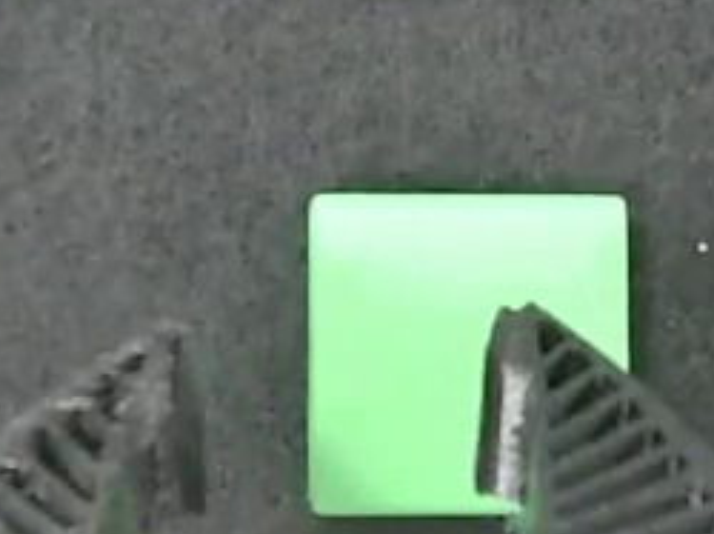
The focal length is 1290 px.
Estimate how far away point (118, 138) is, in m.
0.15
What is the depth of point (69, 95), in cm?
15.3
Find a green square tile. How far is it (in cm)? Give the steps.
Location: (466, 301)
Opposite edges: (468, 192), (468, 515)
Apparent span = 515 - 192 = 323 px
Actual span ~ 3.6 cm
Distance from the camera = focal length * actual span / apparent span = 1290 * 3.6 / 323 = 14.4 cm
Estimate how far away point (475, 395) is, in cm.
14.3
